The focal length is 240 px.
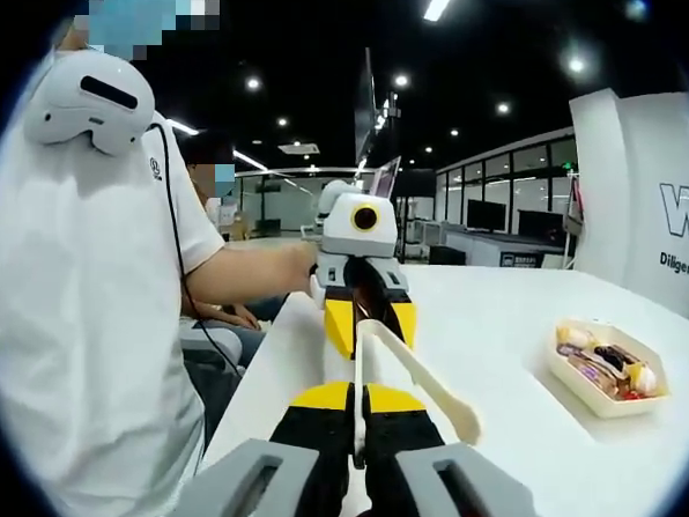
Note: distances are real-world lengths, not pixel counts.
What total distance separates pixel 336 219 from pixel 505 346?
0.879 feet

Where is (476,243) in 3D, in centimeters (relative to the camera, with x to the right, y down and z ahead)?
(135.2, -16.9, 223.8)

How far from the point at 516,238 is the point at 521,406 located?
102.14 inches

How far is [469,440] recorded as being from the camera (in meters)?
0.071

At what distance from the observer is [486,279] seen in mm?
587

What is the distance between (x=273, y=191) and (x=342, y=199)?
521.2 centimetres

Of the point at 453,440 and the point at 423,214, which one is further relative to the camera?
the point at 423,214

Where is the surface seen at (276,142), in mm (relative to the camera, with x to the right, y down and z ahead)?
(-1415, -2421, 4545)

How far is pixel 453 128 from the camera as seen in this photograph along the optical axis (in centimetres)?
350.8

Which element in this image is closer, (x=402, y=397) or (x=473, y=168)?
(x=402, y=397)

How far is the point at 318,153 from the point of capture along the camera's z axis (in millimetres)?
4952

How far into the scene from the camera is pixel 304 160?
500.4cm

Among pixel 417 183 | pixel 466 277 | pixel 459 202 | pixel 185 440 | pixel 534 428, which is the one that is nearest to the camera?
pixel 534 428

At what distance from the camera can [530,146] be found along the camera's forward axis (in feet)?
9.039

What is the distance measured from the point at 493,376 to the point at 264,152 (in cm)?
570.1

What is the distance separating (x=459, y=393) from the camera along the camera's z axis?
0.601 feet

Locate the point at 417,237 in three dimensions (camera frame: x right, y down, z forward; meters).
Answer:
(1.378, -0.400, 4.439)

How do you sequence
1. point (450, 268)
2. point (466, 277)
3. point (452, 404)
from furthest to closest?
point (450, 268) > point (466, 277) > point (452, 404)

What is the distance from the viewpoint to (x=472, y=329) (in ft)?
1.026

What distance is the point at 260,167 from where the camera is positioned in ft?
16.525

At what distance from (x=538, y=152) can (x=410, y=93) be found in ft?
7.105

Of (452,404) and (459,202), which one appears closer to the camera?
(452,404)

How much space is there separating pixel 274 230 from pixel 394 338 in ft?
17.138
